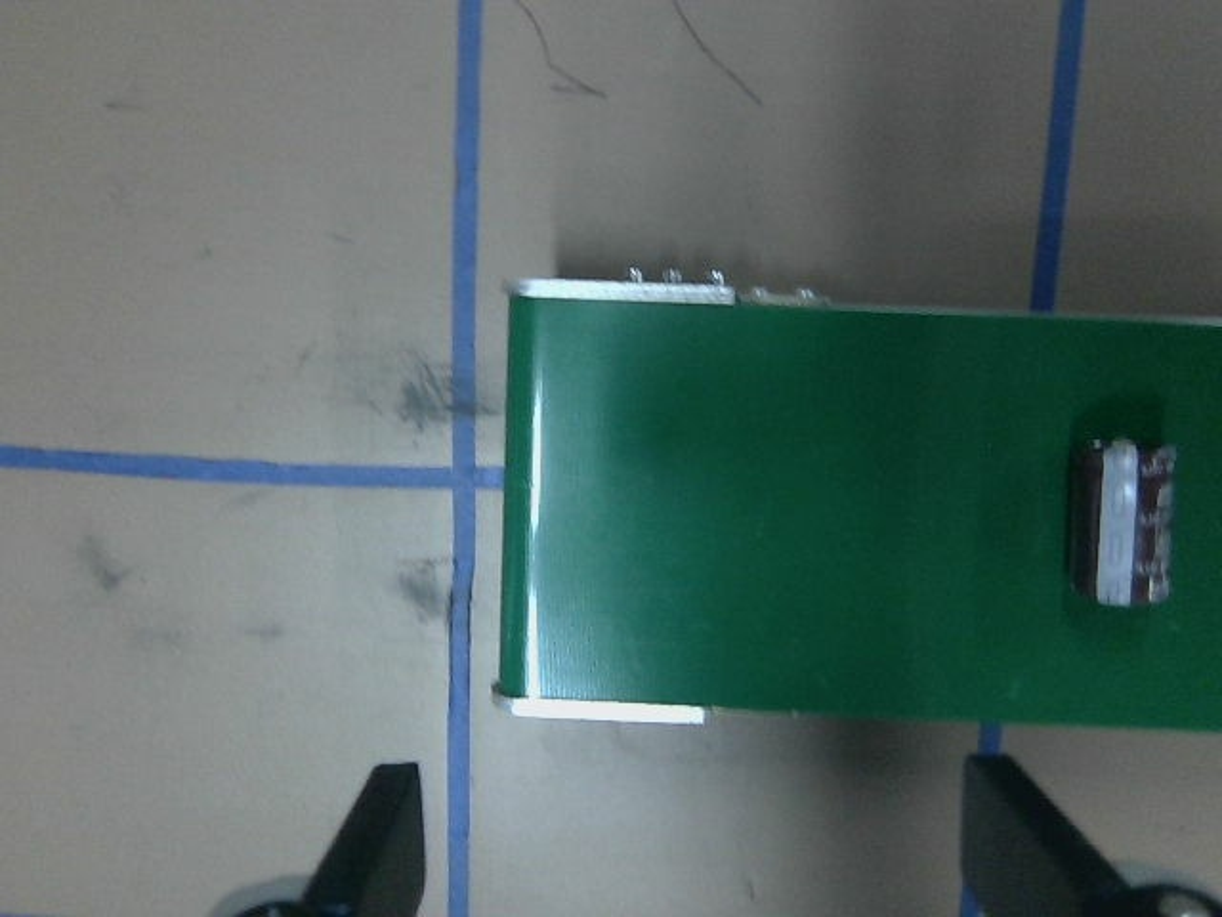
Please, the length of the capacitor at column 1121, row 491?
Around 5 cm
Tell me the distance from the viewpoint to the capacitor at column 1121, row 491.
Around 28 cm
